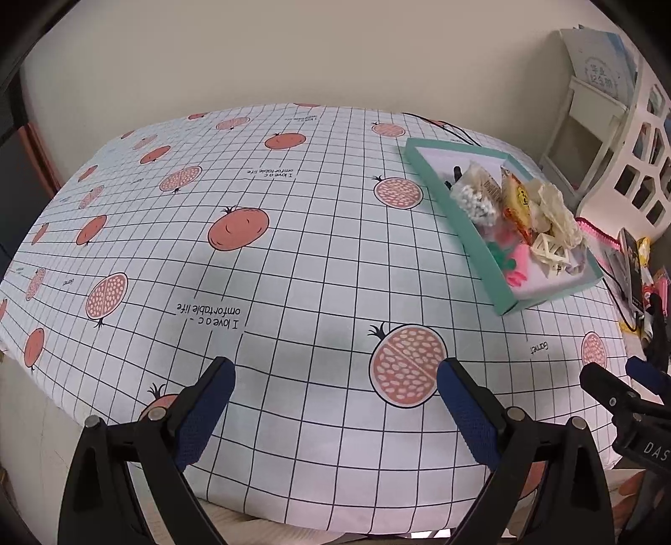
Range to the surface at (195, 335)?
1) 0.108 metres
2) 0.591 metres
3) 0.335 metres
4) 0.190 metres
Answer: 4)
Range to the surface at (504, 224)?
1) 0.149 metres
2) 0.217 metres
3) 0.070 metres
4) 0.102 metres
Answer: 2)
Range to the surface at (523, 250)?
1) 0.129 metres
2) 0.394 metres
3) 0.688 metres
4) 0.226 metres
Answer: 4)
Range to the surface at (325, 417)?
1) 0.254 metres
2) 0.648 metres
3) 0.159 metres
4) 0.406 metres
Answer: 3)
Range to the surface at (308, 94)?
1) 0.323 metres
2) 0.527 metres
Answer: 2)
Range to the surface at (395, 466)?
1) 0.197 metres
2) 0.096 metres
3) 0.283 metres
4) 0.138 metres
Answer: 4)
